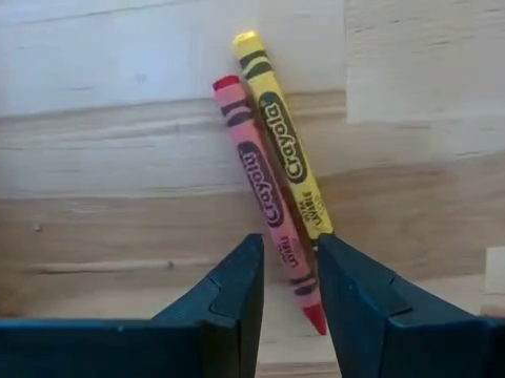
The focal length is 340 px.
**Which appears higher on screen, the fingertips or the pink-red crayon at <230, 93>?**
The pink-red crayon at <230, 93>.

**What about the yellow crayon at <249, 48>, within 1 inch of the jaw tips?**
No.

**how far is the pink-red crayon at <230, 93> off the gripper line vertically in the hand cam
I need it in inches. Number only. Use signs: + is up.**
2

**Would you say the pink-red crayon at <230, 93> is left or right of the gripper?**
left

